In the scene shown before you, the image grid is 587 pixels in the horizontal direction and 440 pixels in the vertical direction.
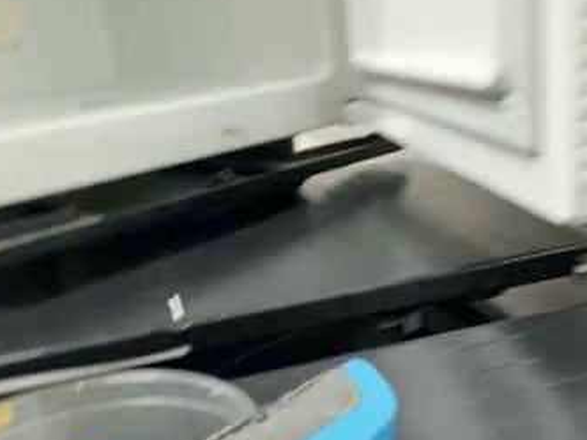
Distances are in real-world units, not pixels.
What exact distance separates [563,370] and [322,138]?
38.6 cm

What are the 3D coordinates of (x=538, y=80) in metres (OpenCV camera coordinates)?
(0.084, -0.047, 0.273)

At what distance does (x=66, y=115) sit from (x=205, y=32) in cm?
23.2

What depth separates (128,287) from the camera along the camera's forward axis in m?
0.37

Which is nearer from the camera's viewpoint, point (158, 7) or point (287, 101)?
point (287, 101)

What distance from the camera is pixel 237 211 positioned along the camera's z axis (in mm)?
493

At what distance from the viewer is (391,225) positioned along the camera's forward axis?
42.5cm

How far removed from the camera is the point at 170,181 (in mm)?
490

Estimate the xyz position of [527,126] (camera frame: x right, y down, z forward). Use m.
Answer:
(0.083, -0.033, 0.281)

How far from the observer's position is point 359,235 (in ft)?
1.34

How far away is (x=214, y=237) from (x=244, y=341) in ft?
0.42

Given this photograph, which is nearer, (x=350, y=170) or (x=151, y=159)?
(x=151, y=159)

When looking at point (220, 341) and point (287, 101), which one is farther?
point (287, 101)

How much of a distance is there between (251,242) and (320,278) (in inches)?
3.15

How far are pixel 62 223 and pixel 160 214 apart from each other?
0.05 m

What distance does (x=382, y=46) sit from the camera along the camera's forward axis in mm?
490

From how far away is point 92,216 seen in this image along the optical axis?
16.61 inches

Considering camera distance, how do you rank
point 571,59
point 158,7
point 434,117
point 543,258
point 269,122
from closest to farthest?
point 571,59 → point 543,258 → point 434,117 → point 269,122 → point 158,7

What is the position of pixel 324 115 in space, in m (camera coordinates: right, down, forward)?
(0.022, -0.075, 0.563)

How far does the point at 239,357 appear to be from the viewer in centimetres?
32.1

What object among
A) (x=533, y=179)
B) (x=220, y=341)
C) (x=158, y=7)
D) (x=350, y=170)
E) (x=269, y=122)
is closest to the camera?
(x=533, y=179)

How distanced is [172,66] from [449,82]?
375 mm

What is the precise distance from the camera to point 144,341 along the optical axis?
0.31 m
